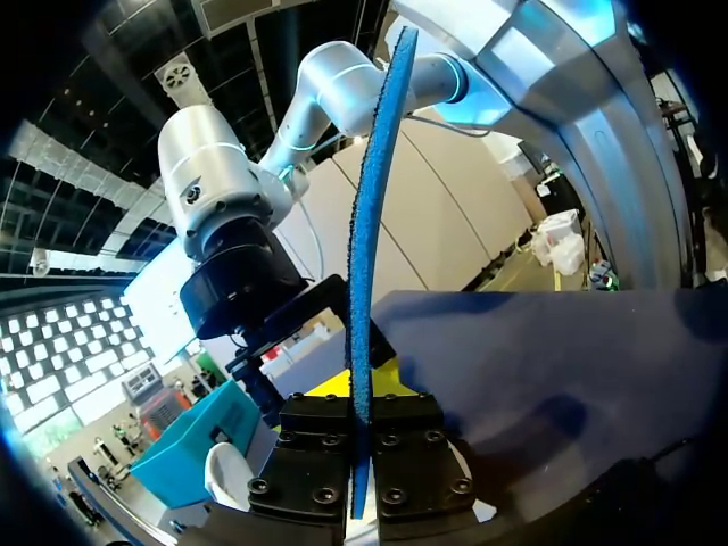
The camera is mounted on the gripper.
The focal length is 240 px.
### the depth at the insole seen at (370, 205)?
It's 2.7 in away.

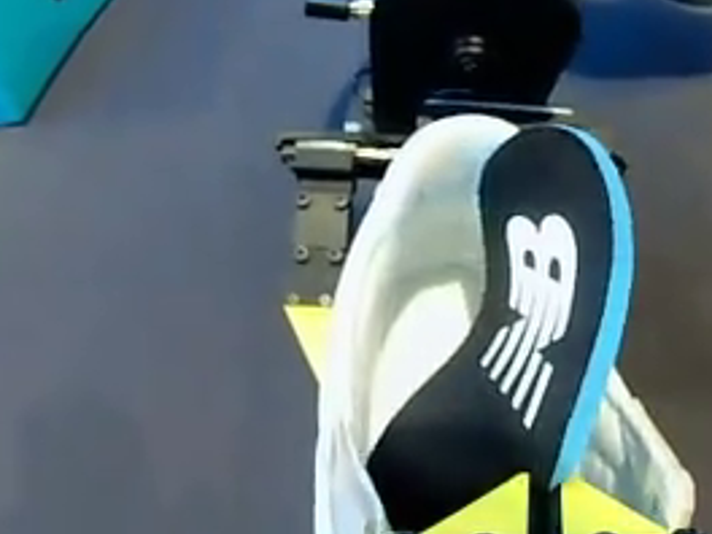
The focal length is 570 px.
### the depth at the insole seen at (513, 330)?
It's 4.8 in away.

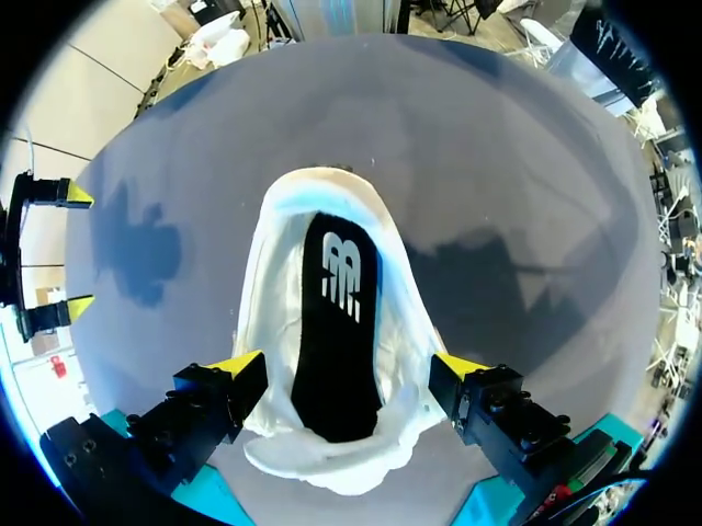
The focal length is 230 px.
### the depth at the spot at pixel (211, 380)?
It's 2.5 in away.

